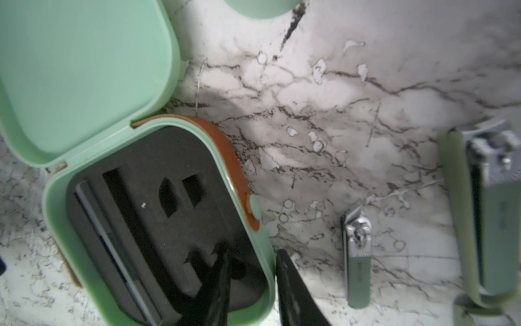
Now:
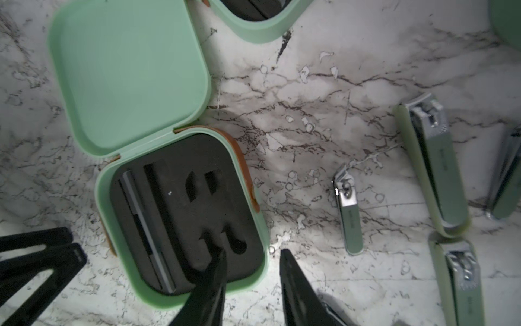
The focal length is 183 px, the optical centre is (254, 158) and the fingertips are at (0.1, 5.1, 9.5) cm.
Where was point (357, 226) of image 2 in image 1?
[365, 280]
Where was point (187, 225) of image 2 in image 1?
[169, 244]
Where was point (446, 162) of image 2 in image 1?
[506, 220]
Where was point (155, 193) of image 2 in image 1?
[123, 207]
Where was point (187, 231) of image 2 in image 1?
[171, 251]
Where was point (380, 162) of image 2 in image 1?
[407, 202]
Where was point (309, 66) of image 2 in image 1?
[327, 60]
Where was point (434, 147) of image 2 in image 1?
[494, 197]
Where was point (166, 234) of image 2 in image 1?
[142, 257]
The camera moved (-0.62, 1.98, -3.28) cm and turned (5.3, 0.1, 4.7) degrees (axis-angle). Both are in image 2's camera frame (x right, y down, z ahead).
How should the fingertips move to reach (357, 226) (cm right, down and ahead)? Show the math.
Same point in image 1: (365, 280)
Lens distortion: small
Corrected for the turn = (365, 280) rotated by (-5.3, -0.1, -4.7) degrees = (383, 295)
Parallax in y = 295 - 226 = 69 px
Pixels from centre = 295 - 158 = 137 px
Depth = (focal length * move down - pixels from centre * move ahead) / parallax = (183 * 1.98 - 137 * (-3.28)) / 69 = (362.34 - (-449.36)) / 69 = 811.7 / 69 = 11.8 cm
Right of the camera ≈ 6.7 cm
Down from the camera ≈ 4.1 cm
From the fingertips = (right, down, depth) - fingertips = (6.7, 4.1, 11.8) - (0.1, 5.1, 9.5) = (6.6, -1.0, 2.3) cm
Between the fingers? no
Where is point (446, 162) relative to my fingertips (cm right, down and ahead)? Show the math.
Same point in image 1: (506, 220)
Lens distortion: small
Corrected for the turn = (506, 220) rotated by (-5.3, -0.1, -4.7) degrees = (518, 217)
Parallax in x = 518 - 446 = 72 px
Pixels from centre = 518 - 254 = 264 px
Depth = (focal length * move right - pixels from centre * move ahead) / parallax = (183 * (-0.62) - 264 * (-3.28)) / 72 = (-113.46 - (-865.92)) / 72 = 752.46 / 72 = 10.5 cm
Right of the camera = (x - centre x) * depth / focal length = (446 - 254) * 10.5 / 183 = 11.0 cm
Down from the camera = (y - centre y) * depth / focal length = (162 - 158) * 10.5 / 183 = 0.2 cm
From the fingertips = (right, down, depth) - fingertips = (11.0, 0.2, 10.5) - (0.1, 5.1, 9.5) = (10.9, -4.9, 1.0) cm
Between the fingers? no
